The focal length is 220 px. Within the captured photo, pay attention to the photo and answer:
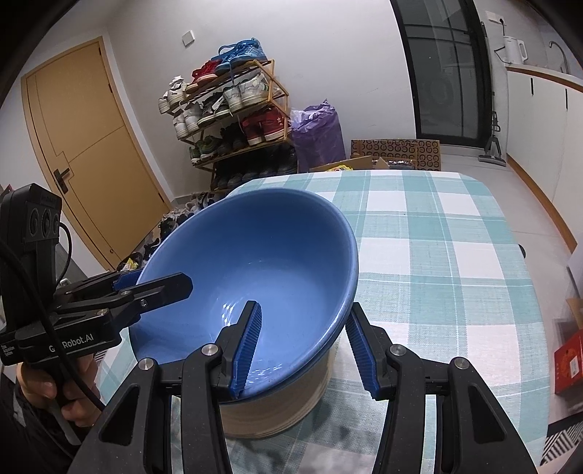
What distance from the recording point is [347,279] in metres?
0.107

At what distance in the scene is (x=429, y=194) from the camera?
392mm

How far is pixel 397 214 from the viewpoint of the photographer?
1.218 ft

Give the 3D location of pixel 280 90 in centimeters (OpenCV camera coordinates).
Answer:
(-11.4, -84.0, 94.0)

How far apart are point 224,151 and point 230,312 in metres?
1.139

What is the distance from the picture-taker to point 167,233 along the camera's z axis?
1.375 metres

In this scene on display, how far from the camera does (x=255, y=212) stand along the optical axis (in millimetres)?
197

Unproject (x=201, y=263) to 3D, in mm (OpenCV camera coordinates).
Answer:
(-97, 10, 199)

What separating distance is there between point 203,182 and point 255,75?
1161 millimetres

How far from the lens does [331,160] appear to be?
101.5cm

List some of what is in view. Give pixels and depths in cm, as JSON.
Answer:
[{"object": "table", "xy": [437, 255], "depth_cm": 28.3}, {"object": "blue bowl", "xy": [255, 248], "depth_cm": 20.9}, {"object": "beige dish", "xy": [284, 412], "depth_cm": 15.8}]

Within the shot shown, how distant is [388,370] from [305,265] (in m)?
0.125

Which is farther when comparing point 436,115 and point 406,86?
point 436,115

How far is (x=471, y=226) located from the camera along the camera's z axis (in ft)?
0.990

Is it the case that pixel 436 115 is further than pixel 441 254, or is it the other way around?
pixel 436 115

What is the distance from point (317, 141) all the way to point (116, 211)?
1.764 m

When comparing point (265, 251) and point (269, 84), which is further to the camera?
point (269, 84)

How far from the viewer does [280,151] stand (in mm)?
1201
